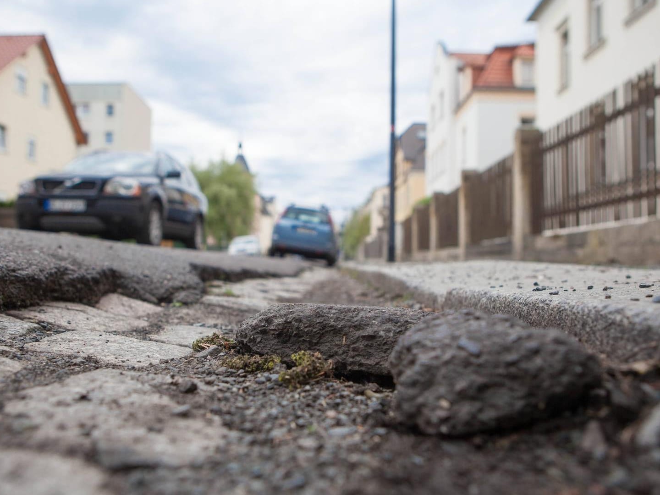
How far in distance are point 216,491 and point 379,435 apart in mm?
466

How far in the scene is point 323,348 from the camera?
6.59ft

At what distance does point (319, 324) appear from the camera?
2.09 metres

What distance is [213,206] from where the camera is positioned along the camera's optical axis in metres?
28.1

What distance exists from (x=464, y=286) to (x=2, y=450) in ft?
8.32

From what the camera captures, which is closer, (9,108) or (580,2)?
(580,2)

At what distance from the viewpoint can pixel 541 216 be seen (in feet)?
26.1

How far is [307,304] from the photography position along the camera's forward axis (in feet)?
7.42

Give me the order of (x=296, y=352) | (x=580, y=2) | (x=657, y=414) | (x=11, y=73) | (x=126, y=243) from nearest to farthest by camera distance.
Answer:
(x=657, y=414)
(x=296, y=352)
(x=126, y=243)
(x=580, y=2)
(x=11, y=73)

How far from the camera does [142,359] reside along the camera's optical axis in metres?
1.97

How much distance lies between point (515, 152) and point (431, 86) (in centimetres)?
2402

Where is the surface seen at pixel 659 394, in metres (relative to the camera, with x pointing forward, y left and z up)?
(1.14, -0.68, -0.30)

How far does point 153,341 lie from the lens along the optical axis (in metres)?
2.40

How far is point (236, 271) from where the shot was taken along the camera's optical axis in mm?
6128

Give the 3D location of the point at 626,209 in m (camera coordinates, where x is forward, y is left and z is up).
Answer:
(6.04, -3.25, 0.41)

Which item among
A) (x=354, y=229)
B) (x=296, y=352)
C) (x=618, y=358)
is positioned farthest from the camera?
(x=354, y=229)

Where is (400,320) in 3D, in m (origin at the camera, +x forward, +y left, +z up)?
(2.05, -0.26, -0.27)

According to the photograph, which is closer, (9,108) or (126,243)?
(126,243)

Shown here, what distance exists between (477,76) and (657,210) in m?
19.9

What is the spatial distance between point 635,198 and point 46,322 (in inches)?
226

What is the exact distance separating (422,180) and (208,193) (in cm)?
1824

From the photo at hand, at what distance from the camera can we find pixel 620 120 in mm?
6181

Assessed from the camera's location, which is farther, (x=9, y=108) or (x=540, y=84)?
(x=9, y=108)
